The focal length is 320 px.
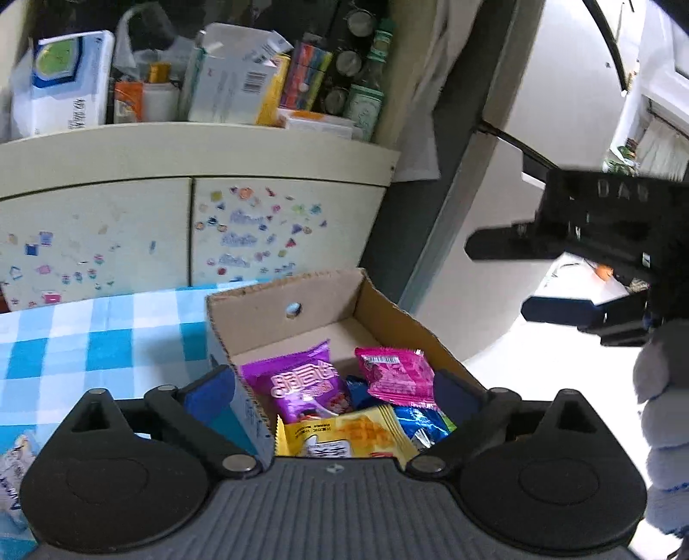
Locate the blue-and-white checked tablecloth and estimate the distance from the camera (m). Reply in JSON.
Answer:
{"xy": [86, 336], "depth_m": 0.270}

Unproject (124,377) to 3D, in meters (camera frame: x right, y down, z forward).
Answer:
(-0.204, 0.078, 0.254)

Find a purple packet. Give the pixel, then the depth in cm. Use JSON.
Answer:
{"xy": [302, 384], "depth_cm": 25.9}

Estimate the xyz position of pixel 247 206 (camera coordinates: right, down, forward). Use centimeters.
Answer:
(-10.2, -10.5, 35.7)

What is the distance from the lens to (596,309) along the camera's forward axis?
146mm

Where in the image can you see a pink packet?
(394,377)

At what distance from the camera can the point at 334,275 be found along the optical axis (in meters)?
0.345

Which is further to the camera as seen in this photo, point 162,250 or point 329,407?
point 162,250

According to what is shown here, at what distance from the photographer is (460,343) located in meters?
0.717

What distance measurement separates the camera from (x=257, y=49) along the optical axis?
22.4 cm

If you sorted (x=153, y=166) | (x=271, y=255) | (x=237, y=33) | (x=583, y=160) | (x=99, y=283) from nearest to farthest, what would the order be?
(x=237, y=33), (x=153, y=166), (x=99, y=283), (x=271, y=255), (x=583, y=160)

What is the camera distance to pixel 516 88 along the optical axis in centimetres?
29.6

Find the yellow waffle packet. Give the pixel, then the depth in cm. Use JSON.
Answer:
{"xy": [345, 437], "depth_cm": 18.3}

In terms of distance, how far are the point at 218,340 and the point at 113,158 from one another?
0.211m

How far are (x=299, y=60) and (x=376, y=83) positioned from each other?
0.111 metres

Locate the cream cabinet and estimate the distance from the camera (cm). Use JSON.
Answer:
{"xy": [276, 224], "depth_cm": 39.3}

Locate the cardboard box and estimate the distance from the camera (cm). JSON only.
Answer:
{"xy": [280, 302], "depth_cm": 31.2}

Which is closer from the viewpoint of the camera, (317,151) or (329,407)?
(329,407)

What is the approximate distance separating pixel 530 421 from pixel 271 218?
361 millimetres

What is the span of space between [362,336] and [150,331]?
0.246m

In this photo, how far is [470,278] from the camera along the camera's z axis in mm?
521

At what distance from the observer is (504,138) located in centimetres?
34.7

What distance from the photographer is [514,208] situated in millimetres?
450
